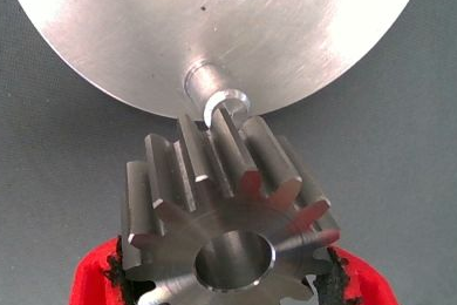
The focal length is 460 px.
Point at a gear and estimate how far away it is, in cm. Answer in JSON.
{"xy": [227, 223], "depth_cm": 8.1}
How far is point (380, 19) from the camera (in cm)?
15.1
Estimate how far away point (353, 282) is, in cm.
8.1
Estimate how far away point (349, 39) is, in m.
0.153
